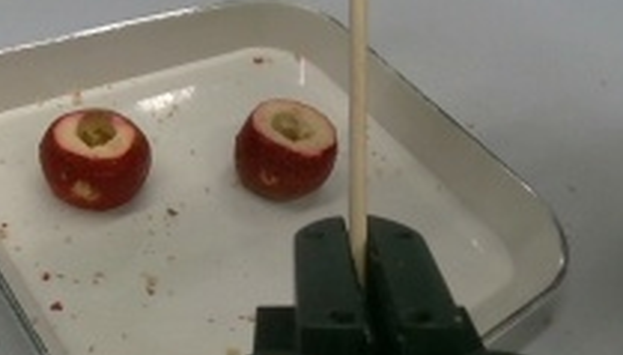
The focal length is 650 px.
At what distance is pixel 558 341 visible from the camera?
19.1cm

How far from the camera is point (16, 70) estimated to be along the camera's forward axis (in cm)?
19.7

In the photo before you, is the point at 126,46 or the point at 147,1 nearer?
the point at 126,46

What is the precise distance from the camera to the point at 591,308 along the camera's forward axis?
0.204 metres

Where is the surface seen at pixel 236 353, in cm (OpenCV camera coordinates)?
(-1.9, 4.4, 15.8)

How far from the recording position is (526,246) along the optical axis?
0.671ft

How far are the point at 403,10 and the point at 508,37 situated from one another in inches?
2.05

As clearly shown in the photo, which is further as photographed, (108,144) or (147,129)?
(147,129)

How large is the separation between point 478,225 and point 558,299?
3.4 centimetres

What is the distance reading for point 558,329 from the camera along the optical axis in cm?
19.5

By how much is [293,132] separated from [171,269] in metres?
0.059

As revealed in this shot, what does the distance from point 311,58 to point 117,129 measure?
10.0cm

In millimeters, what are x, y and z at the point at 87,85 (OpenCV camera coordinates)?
(-74, -30, 214)

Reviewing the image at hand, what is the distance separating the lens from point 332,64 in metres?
0.253

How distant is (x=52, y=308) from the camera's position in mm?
155

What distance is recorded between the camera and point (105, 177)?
171 millimetres

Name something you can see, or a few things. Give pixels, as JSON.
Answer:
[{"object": "shallow white tray", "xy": [13, 311]}]

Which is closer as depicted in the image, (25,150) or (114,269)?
(114,269)
